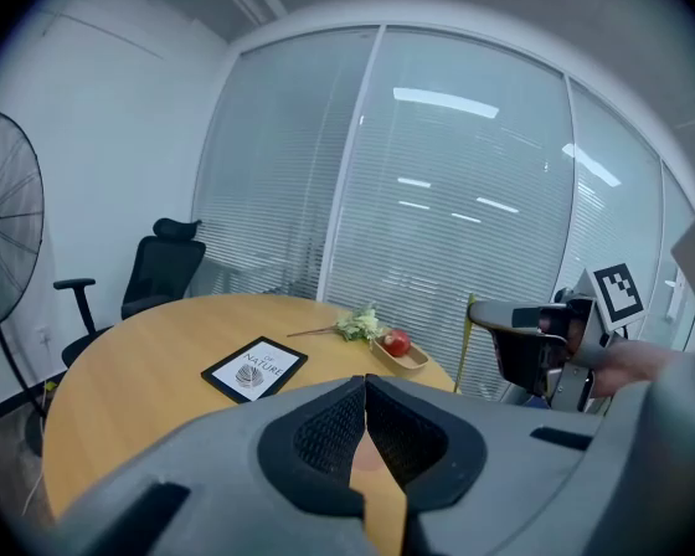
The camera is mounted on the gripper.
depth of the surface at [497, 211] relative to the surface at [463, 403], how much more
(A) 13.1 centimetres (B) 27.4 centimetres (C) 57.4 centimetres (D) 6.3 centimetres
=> C
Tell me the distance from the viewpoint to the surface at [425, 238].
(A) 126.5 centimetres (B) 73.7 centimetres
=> B
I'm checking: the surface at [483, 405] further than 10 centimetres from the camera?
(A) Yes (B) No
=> B
